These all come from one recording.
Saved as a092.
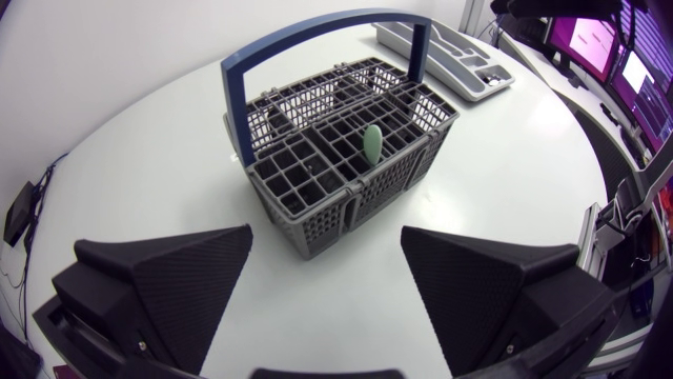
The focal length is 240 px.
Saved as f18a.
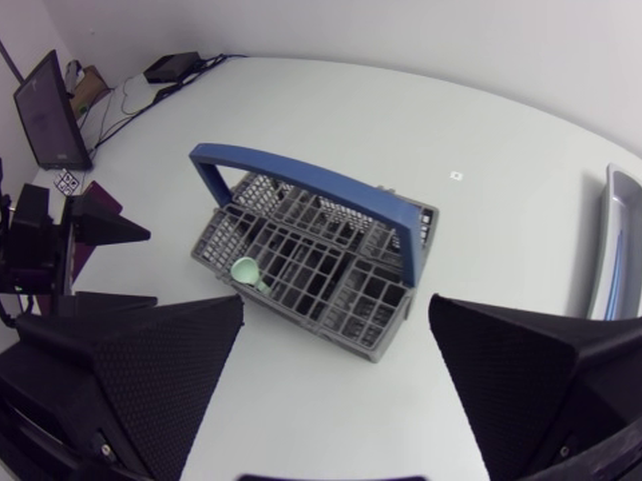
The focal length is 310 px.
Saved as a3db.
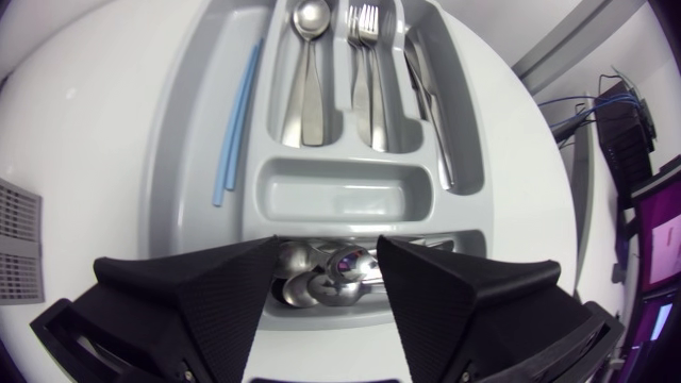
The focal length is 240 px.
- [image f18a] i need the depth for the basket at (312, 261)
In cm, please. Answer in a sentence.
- The depth is 28.1 centimetres.
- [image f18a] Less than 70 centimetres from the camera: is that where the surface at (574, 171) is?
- yes
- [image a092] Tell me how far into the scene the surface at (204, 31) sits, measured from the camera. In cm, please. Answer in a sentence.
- I'd estimate 47.7 centimetres.
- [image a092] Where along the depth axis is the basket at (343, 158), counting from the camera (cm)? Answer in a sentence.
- It's about 19.2 centimetres away.
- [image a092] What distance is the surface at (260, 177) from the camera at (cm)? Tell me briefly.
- Looks like 18.0 centimetres.
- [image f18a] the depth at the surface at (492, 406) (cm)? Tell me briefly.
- 6.6 centimetres.
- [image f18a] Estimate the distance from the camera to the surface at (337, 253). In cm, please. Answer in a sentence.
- The camera is 27.6 centimetres from the surface at (337, 253).
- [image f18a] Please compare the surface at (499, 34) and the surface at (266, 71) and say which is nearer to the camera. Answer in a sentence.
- The surface at (499, 34) is nearer.
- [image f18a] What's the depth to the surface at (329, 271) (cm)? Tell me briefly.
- 28.0 centimetres from the camera.
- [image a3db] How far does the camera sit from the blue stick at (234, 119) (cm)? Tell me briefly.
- Around 20.0 centimetres.
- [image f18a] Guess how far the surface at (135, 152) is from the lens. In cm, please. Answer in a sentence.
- The depth is 66.7 centimetres.
